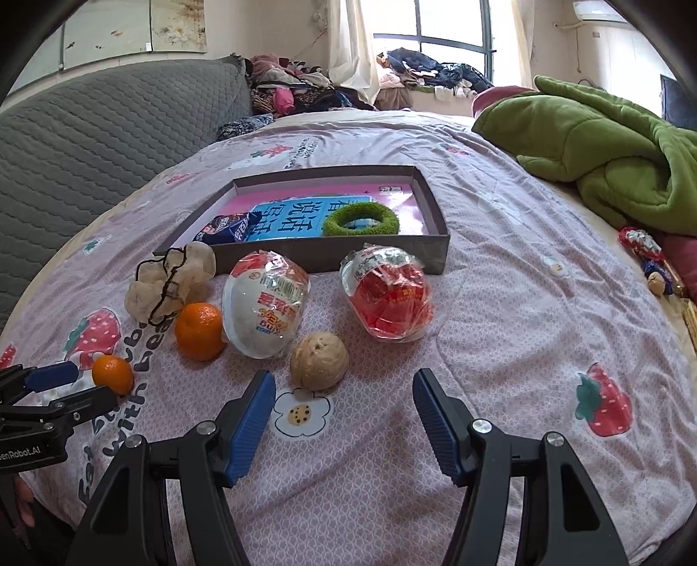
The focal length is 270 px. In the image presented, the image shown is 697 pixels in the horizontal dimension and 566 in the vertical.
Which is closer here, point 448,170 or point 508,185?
point 508,185

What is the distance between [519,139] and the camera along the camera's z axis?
504mm

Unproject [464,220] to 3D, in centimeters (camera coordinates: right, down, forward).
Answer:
(14.3, -10.3, 29.1)

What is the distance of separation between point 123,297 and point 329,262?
0.244 meters

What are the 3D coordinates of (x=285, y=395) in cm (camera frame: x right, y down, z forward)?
(-3.5, 5.2, 14.5)

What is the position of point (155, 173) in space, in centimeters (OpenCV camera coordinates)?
(-72.1, -49.9, 72.9)

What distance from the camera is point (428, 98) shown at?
201.1 centimetres

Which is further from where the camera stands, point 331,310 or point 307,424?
point 331,310

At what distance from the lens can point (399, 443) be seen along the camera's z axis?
0.124 metres

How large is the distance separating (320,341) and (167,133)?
3.907 feet

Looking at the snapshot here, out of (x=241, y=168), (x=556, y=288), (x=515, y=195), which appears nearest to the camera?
(x=556, y=288)

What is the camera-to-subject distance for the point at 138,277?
19.7 centimetres

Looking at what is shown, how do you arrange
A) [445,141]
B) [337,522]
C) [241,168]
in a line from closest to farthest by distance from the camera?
[337,522]
[241,168]
[445,141]

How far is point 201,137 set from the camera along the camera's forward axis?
95.4cm

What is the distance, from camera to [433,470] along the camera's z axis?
0.111 meters

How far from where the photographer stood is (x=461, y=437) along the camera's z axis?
0.070 meters

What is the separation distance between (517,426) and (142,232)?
540mm

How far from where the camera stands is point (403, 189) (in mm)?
351

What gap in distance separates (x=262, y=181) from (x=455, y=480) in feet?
1.472

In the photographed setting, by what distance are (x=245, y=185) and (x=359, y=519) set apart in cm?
46.0

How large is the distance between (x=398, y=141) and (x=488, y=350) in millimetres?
597

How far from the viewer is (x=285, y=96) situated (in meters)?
1.406

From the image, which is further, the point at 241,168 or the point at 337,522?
the point at 241,168
